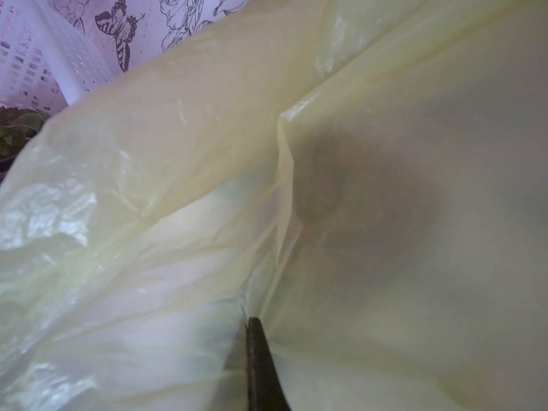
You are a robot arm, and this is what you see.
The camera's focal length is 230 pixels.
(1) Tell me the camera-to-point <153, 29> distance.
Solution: 0.249 meters
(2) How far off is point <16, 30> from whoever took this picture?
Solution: 0.240 meters
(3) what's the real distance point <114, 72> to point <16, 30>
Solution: 0.113 meters
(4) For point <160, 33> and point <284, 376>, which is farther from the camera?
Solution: point <160, 33>
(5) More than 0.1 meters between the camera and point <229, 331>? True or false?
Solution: true
